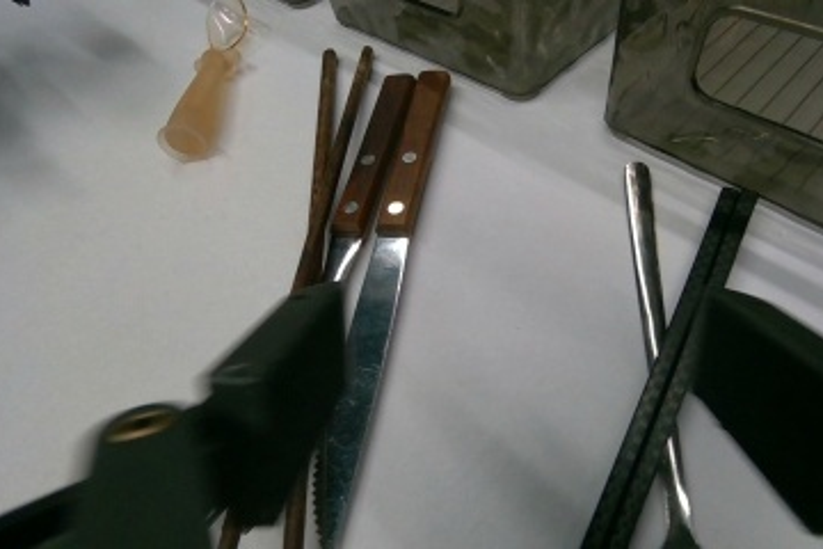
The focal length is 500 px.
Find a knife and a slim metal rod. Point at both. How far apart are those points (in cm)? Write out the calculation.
Knife: at (371, 325), depth ~ 16.7 cm
Slim metal rod: at (650, 289), depth ~ 16.6 cm
Difference in the image plane ~ 9.4 cm
Depth difference = 16.7 - 16.6 = 0.1 cm
Distance = sqrt(difference in the image plane**2 + depth difference**2) = sqrt(9.4**2 + 0.1**2) = 9.4 cm
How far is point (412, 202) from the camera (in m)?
0.191
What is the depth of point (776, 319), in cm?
7.7
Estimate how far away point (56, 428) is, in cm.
16.2
